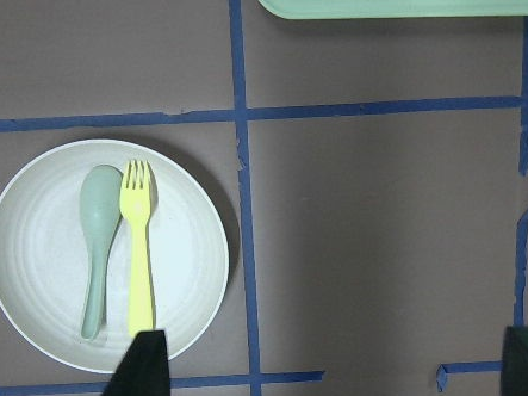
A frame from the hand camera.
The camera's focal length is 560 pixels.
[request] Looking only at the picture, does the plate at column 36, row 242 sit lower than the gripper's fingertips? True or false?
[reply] False.
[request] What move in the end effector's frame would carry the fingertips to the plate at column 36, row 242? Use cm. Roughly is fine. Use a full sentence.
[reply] Move 24 centimeters to the left, 6 centimeters down and 31 centimeters forward.
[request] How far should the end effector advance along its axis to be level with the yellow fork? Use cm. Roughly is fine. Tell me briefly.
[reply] 31 centimeters along the approach axis.
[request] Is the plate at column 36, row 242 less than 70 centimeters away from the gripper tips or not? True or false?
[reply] true
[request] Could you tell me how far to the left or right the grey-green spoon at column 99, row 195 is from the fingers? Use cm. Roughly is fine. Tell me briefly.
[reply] Should be 18 centimeters to the left.
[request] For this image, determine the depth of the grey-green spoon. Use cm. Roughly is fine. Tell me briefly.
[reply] Somewhere near 47 centimeters.
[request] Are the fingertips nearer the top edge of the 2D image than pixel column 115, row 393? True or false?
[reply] True.
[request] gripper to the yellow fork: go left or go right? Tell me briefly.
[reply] My answer: left.
